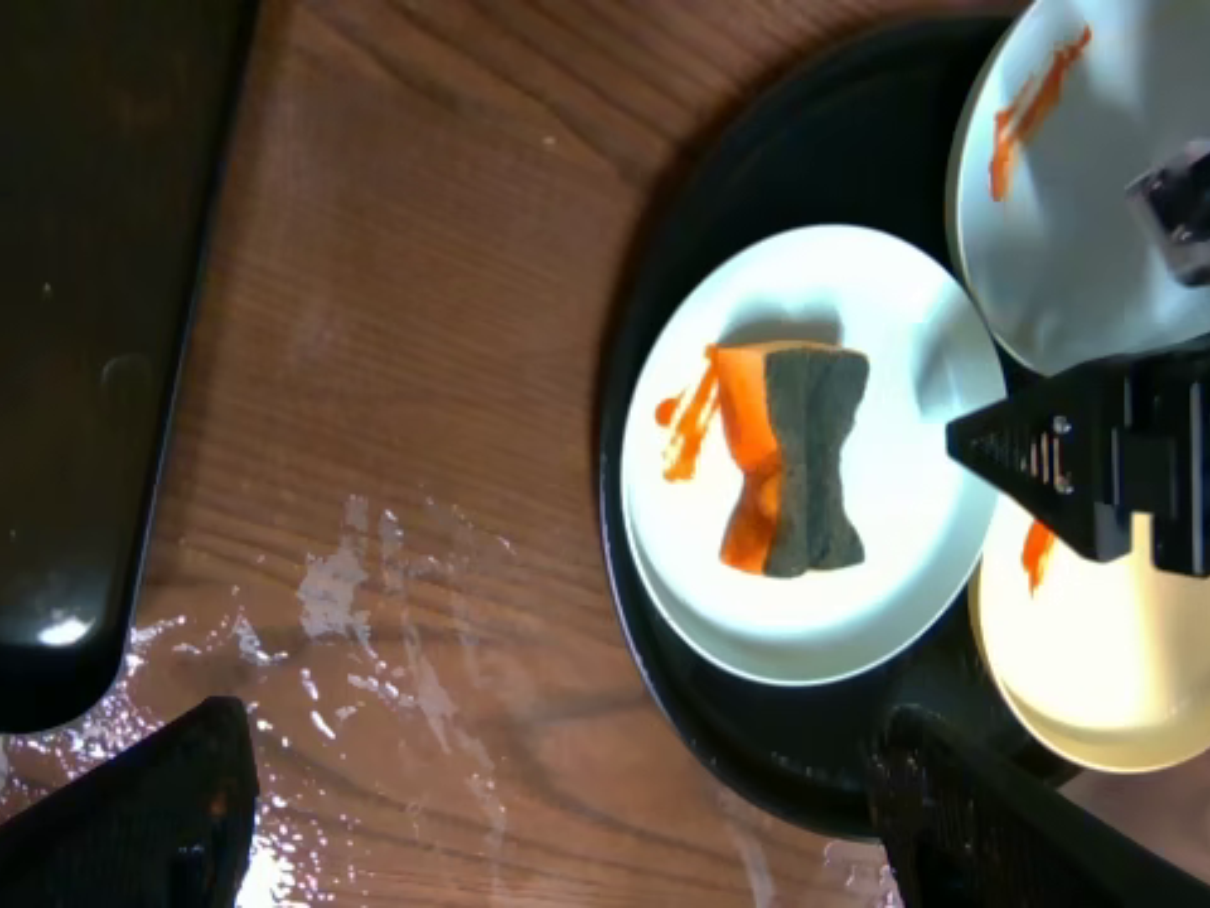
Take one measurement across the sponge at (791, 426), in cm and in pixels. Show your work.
Physical size ≈ 8.7 cm
Edges: (791, 344), (791, 576)
Apparent size = 576 − 344 = 232 px
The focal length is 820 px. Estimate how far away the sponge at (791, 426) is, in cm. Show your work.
Distance = focal length × physical size / apparent size = 820 × 8.7 / 232 = 30.7 cm
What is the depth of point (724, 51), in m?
0.316
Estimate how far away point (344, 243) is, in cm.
27.9
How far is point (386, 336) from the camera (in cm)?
28.8
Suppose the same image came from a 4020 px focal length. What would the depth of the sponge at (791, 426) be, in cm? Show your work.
Distance = focal length × physical size / apparent size = 4020 × 8.7 / 232 = 150.8 cm
